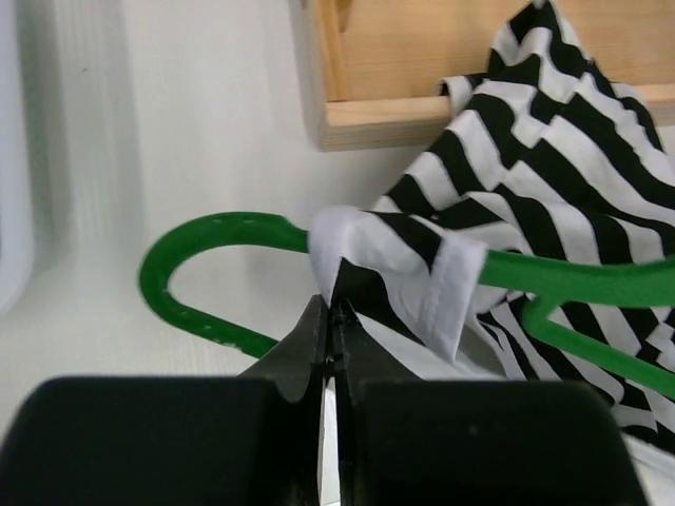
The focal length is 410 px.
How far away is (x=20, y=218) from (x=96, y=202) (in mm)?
106

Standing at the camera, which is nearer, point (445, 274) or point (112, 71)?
point (445, 274)

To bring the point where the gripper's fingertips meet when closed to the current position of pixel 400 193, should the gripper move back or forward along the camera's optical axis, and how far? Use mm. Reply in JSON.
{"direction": "forward", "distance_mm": 88}

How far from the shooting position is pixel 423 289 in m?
0.132

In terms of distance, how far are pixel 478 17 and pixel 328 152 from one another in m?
0.181

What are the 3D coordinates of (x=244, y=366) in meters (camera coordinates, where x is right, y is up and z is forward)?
(-0.067, -0.077, 0.288)

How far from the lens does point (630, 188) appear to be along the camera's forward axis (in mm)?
278

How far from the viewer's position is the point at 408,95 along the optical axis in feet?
1.080

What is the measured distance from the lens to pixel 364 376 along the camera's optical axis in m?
0.079

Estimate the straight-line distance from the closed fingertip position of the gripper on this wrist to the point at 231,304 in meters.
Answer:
0.162

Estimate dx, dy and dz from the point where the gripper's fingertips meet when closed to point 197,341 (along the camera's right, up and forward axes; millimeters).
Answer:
(-97, -39, 137)

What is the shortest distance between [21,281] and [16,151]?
6.1 cm

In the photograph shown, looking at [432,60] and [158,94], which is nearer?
[158,94]

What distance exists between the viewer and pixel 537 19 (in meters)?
0.265

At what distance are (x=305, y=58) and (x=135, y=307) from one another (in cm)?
22.7

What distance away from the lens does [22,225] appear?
18.6cm

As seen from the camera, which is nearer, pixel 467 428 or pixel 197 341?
pixel 467 428

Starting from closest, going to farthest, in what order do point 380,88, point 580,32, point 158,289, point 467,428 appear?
point 467,428, point 158,289, point 380,88, point 580,32

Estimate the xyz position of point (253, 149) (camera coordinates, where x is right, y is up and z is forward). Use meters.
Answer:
(-0.064, 0.081, 0.309)

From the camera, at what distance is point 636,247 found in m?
0.269

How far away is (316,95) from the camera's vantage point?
299 millimetres

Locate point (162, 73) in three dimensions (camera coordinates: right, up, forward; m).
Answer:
(-0.132, 0.138, 0.305)

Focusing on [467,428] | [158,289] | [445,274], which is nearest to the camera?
[467,428]

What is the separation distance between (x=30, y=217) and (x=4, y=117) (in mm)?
48

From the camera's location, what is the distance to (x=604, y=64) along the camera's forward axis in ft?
1.190

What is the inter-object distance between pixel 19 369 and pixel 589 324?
1.284 ft

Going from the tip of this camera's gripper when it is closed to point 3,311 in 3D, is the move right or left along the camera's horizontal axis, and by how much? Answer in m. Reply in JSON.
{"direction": "left", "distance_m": 0.149}
